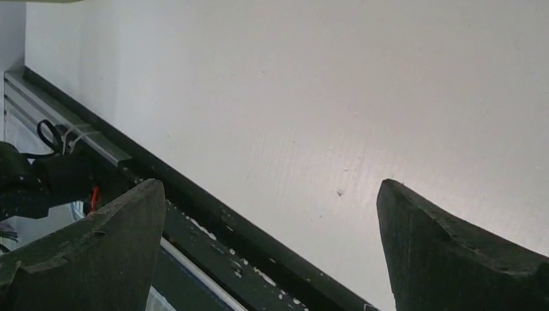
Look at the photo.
In this picture, how far from the camera is the spot at pixel column 22, row 93, in millimeters?
Answer:
Approx. 696 mm
In this picture, how far from the camera is the black rail at column 249, row 248, in millimeters?
Answer:
Approx. 416 mm
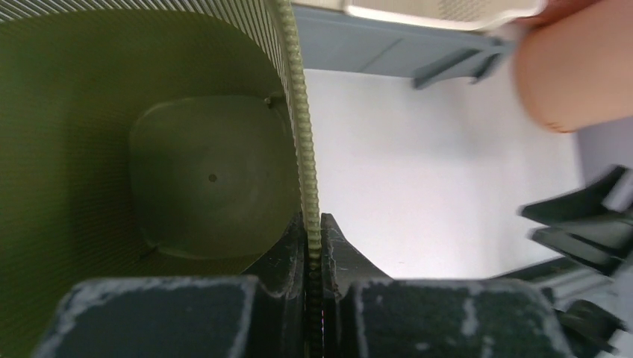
In this picture, how far from the camera is the container at column 201, row 171, in millimeters?
Answer:
Approx. 281 mm
In this picture, how far from the camera is the spot at pixel column 587, row 83, in millimeters?
Answer:
Approx. 567 mm
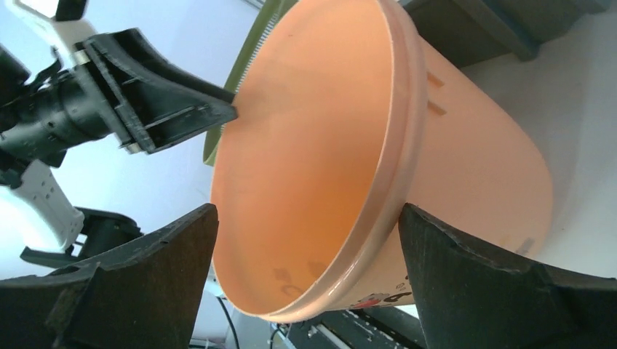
In this picture, how far from the camera is the bucket at column 313, row 145, in millimeters?
Answer:
Approx. 297 mm
In this picture, how far from the camera is the spot at pixel column 201, row 21, in millimeters?
Answer:
Approx. 914 mm
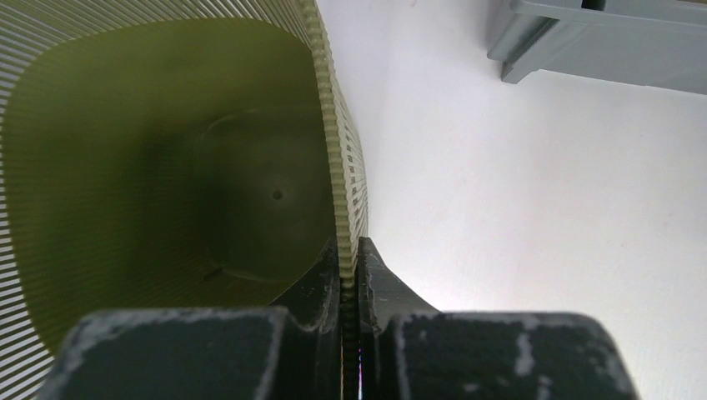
In this picture, how far from the camera is the green ribbed basket at column 167, row 166, in millimeters?
Answer:
Approx. 272 mm
In this picture, how far from the camera is the bare white table at column 542, row 208, in millimeters?
Answer:
Approx. 377 mm
